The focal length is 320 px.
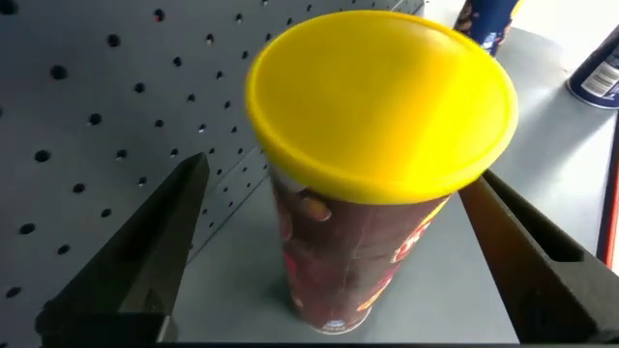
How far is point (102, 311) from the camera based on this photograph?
0.212 feet

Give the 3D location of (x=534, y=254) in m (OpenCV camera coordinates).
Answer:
(0.056, 0.019, 0.080)

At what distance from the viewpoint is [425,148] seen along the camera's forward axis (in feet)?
0.222

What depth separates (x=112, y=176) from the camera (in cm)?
18.3

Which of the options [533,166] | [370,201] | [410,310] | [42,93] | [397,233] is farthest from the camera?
[533,166]

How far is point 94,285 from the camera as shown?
70 mm

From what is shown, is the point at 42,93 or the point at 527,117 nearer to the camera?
the point at 42,93

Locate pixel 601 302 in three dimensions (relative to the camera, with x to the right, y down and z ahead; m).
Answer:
(0.061, 0.026, 0.067)

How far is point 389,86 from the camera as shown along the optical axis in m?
0.077

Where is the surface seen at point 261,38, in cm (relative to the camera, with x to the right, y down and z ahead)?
(-3.6, -10.6, 23.5)

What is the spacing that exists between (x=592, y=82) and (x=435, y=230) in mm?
277

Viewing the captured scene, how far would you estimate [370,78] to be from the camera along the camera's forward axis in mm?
78

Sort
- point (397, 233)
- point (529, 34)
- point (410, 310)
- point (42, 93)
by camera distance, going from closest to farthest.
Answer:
1. point (397, 233)
2. point (42, 93)
3. point (410, 310)
4. point (529, 34)

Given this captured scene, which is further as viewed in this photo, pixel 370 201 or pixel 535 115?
pixel 535 115

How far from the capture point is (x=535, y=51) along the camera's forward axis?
0.443 metres

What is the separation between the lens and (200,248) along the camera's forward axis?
0.280 metres

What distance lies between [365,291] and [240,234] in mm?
175

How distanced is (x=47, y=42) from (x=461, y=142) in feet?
0.525

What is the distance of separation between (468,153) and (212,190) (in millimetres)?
229

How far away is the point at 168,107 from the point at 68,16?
71 mm

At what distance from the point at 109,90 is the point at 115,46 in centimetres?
2.2

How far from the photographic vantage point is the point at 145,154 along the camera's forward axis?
0.196m

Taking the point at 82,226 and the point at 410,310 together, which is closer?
the point at 82,226
